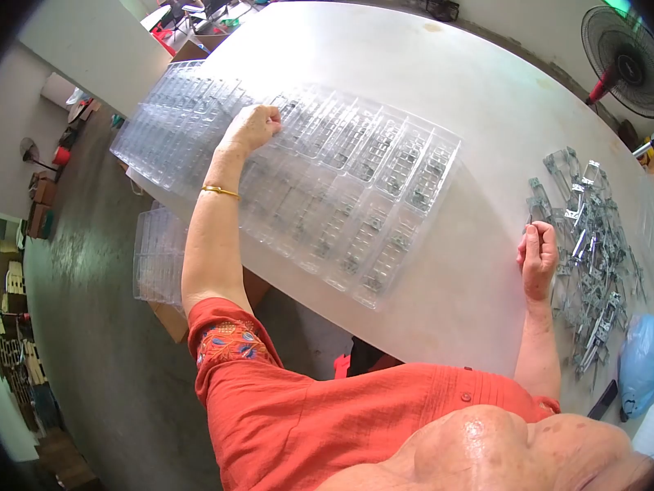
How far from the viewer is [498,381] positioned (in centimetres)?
23.4

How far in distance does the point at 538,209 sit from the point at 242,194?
0.599 metres

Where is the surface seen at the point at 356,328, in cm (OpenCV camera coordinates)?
(5.0, 14.1, 40.9)

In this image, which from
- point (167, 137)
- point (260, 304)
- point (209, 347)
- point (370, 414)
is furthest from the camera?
point (260, 304)

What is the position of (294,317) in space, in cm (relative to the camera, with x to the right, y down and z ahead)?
(-15.3, 33.5, 112.9)

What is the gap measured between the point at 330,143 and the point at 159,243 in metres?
0.705

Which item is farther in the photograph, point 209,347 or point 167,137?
point 167,137

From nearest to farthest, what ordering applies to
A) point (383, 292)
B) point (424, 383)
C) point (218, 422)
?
point (218, 422) → point (424, 383) → point (383, 292)

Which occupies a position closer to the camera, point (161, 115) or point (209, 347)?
point (209, 347)

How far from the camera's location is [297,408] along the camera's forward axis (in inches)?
7.87

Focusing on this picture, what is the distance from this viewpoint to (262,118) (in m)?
0.363

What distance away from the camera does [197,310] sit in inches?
10.66

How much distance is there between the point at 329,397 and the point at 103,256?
2459mm

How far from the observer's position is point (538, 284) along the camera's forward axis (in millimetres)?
299

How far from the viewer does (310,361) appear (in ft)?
3.663

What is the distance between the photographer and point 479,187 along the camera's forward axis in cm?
40.4

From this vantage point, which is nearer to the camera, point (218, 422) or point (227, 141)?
point (218, 422)

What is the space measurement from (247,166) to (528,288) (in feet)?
1.842

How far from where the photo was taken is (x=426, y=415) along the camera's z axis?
0.215m

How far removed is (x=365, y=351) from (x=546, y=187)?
569mm

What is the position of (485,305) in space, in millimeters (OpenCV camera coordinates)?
(284, 107, 377)

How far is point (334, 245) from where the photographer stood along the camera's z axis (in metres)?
0.423

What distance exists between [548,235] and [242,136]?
0.513 meters
